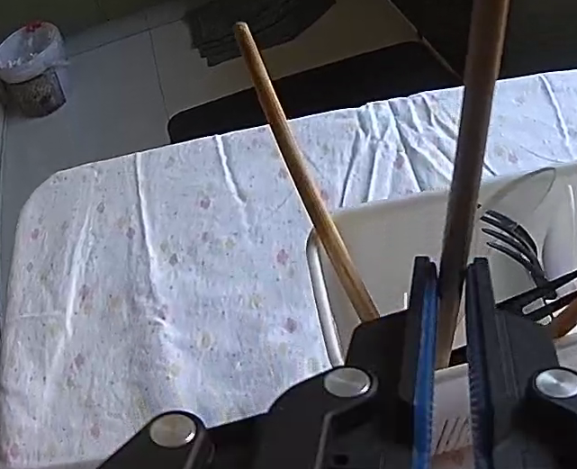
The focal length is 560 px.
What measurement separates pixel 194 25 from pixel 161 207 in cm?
153.5

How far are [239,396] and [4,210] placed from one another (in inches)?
52.88

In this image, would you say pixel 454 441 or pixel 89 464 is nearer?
pixel 454 441

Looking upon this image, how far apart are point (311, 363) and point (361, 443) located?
242mm

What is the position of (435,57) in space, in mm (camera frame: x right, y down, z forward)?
(407, -502, 1473)

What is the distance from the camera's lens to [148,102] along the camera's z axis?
5.167 ft

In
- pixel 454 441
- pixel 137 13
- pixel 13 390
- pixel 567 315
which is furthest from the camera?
pixel 137 13

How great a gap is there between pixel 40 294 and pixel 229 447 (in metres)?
0.34

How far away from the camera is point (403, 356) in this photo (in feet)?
0.30

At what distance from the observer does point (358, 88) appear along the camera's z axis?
147.7 centimetres

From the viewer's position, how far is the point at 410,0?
4.800 ft

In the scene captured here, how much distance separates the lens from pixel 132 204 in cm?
40.7

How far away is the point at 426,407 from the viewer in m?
0.08

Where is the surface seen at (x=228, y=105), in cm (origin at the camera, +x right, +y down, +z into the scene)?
(-17.6, -34.9, 151.8)

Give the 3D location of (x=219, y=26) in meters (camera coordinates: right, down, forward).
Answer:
(-0.253, -0.667, 1.742)

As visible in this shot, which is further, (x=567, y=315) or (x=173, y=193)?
(x=173, y=193)

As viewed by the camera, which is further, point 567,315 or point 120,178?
point 120,178

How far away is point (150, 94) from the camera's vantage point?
1590mm

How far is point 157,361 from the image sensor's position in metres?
0.33

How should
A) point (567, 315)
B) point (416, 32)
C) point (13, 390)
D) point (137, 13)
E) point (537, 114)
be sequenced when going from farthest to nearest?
point (137, 13), point (416, 32), point (537, 114), point (13, 390), point (567, 315)

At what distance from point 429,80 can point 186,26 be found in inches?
33.89

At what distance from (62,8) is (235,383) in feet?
5.48

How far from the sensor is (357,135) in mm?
415
